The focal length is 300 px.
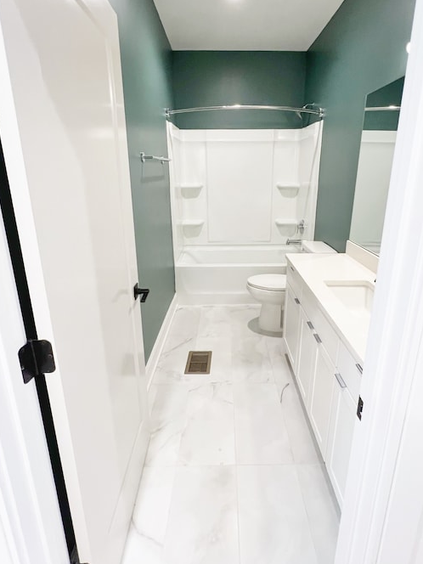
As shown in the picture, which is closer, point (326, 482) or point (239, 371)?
point (326, 482)

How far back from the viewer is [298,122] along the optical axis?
3.43m

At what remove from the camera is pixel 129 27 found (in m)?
1.67

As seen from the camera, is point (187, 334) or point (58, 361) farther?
point (187, 334)

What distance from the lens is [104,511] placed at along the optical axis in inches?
44.3

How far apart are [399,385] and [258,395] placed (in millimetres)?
1619

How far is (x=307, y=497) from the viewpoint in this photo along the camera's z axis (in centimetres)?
152

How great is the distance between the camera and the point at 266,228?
12.5 ft

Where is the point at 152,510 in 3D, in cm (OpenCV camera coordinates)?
(-26, 103, 149)

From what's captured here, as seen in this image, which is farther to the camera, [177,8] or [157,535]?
[177,8]

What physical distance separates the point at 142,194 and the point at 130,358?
118cm

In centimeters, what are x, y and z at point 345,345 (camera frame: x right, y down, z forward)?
(54, 25, 119)

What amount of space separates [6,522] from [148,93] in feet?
8.05

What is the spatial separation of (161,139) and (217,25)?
116 centimetres

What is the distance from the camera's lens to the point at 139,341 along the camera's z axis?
5.18 ft

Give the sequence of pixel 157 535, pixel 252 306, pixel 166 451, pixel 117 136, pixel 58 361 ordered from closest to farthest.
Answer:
1. pixel 58 361
2. pixel 117 136
3. pixel 157 535
4. pixel 166 451
5. pixel 252 306

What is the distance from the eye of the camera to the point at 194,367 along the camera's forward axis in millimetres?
2422

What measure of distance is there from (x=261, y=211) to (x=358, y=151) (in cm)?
180

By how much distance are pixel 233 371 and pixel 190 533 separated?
1075 millimetres

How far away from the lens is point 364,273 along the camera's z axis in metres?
1.88

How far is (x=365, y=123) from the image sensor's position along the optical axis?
72.9 inches

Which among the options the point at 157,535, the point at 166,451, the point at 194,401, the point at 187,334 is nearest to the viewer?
the point at 157,535

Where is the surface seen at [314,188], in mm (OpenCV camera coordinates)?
(1079, -987, 2952)
